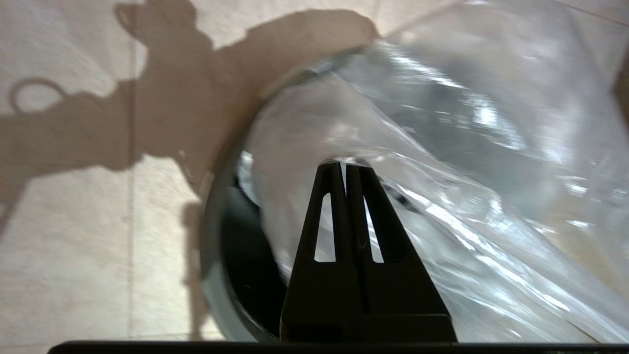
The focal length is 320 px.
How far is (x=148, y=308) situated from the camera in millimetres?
484

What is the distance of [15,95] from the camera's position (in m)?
0.377

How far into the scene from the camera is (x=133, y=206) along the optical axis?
1.453ft

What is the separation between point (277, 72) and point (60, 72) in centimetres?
26.3

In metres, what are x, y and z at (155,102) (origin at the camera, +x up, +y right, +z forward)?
(0.102, -0.207, 0.419)

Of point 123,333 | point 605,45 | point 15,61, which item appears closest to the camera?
point 15,61

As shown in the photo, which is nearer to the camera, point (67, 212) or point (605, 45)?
point (67, 212)

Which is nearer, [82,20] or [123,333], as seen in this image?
[82,20]

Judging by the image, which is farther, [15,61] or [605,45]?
[605,45]

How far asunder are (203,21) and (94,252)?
0.349 metres

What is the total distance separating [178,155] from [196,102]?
7.9 centimetres

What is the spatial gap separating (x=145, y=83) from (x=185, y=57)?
0.205 ft

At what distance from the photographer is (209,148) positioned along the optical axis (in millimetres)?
452

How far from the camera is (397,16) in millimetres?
470

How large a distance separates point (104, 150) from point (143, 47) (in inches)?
5.56

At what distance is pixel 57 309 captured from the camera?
448mm

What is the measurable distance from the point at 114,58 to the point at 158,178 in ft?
0.522

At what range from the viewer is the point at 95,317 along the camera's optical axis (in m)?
0.466

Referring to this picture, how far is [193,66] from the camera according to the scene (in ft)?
1.380

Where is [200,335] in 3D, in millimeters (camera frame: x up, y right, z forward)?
(-254, -182, 518)

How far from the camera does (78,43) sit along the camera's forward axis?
1.245 feet

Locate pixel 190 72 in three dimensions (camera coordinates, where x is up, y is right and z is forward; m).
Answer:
(0.142, -0.161, 0.421)

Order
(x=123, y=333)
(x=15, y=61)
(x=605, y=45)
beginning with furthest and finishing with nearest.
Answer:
(x=605, y=45)
(x=123, y=333)
(x=15, y=61)
